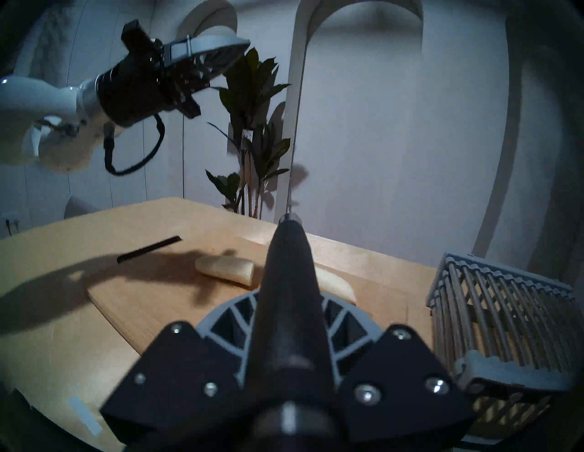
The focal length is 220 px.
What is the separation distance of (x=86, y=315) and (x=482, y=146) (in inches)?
61.49

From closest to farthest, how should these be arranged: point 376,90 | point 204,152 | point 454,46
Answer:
point 454,46 → point 376,90 → point 204,152

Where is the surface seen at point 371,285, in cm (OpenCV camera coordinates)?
(12.2, 8.7, 31.9)

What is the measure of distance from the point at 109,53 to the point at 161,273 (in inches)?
108.31

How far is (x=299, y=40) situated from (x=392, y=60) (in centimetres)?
63.2

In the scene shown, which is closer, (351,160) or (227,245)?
(227,245)

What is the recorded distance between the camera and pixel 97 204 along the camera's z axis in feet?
7.047

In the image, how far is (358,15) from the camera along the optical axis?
123.6 centimetres

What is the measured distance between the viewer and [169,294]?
25.6cm

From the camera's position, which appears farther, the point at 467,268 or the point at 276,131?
the point at 276,131

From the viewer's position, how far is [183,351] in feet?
0.211

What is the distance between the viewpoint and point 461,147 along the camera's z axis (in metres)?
1.052

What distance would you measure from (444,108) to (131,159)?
2867 millimetres

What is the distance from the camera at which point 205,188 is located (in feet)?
7.282

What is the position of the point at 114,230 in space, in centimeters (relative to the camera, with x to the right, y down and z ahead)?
(-37.7, 0.9, 44.0)

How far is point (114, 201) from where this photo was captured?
2284mm

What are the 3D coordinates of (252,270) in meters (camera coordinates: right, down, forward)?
(-0.046, 0.056, 0.282)

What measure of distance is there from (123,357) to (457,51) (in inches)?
65.55

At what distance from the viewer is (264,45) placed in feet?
4.566

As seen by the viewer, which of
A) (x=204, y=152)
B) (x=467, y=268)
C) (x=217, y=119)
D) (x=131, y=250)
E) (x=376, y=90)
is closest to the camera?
(x=467, y=268)

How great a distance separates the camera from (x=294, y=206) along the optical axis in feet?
5.964

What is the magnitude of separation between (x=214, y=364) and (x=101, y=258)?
1.317ft

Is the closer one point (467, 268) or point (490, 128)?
point (467, 268)
